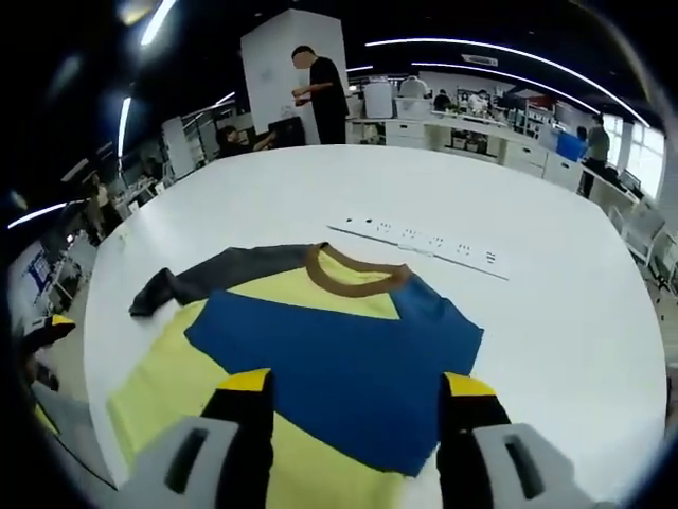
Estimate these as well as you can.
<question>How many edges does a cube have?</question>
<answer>12 edges</answer>
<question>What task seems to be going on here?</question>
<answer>A two-armed robot or a pair of grippers seems to be folding a shirt on a table.</answer>
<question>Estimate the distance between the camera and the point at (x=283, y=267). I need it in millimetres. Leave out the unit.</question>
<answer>298</answer>
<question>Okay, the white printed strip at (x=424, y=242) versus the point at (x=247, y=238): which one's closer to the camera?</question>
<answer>white printed strip at (x=424, y=242)</answer>
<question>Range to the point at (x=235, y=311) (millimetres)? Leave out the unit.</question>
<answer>245</answer>
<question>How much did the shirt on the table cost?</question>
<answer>The photo can't tell us what the shirt cost.</answer>
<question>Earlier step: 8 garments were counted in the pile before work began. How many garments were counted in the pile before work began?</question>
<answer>8 garments</answer>
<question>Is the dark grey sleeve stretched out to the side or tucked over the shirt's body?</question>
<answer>The dark grey sleeve is stretched out to the side.</answer>
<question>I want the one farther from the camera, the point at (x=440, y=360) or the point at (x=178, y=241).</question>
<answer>point at (x=178, y=241)</answer>
